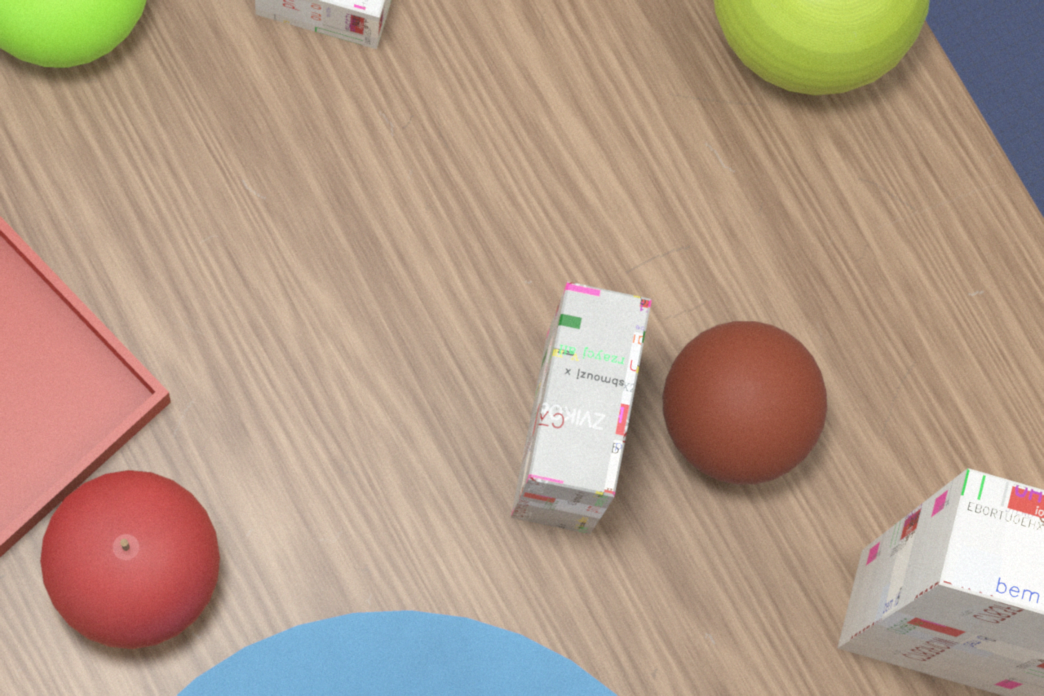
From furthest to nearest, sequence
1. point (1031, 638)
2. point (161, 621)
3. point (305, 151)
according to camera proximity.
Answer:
1. point (305, 151)
2. point (161, 621)
3. point (1031, 638)

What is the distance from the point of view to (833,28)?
39.16 inches

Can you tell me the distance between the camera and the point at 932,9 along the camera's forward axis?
2025mm

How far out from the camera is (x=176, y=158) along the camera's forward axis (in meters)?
1.033

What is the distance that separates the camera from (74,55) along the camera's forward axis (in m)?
1.002

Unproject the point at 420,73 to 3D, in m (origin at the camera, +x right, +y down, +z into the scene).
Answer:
(-0.037, -0.099, 1.046)

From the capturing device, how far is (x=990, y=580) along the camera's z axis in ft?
2.795

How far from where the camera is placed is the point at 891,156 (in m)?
1.053

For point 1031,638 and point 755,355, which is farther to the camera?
point 755,355

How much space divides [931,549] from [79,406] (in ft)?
1.013

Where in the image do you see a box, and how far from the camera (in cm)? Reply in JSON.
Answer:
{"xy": [581, 408], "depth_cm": 94.2}

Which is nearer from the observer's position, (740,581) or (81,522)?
(81,522)

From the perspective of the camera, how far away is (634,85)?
1.052 metres

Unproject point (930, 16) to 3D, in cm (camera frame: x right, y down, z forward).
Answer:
(28.5, -23.1, 202.4)

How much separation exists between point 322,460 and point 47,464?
95 mm

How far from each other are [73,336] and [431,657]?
0.169m

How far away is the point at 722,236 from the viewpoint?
1.042m

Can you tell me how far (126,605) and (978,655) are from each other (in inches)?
11.00
